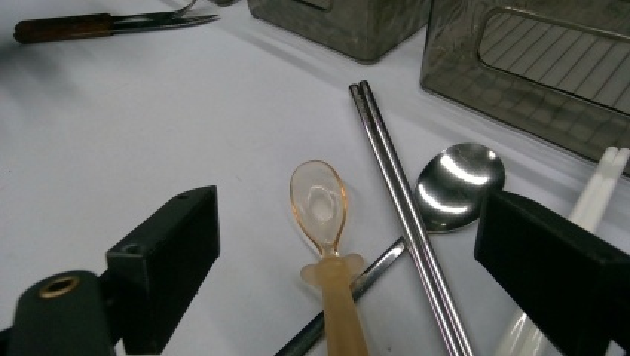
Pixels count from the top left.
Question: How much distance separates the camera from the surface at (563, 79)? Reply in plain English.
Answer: Along the camera's viewing axis, the surface at (563, 79) is 15 centimetres out.

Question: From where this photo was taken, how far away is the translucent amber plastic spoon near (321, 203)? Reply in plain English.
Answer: The translucent amber plastic spoon near (321, 203) has a depth from the camera of 17 centimetres.

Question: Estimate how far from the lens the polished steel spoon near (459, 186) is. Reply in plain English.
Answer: Relative to the camera, the polished steel spoon near (459, 186) sits at a depth of 15 centimetres.

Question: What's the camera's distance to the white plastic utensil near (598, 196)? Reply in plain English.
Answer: As far as I can tell, the white plastic utensil near (598, 196) is 14 centimetres from the camera.

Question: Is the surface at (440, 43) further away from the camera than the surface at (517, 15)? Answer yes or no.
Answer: Yes

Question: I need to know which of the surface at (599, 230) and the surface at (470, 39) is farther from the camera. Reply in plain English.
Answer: Seen from the camera, of the surface at (599, 230) and the surface at (470, 39) the further one is the surface at (470, 39).

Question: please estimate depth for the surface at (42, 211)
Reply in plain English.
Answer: The photo places the surface at (42, 211) at a depth of 19 centimetres.

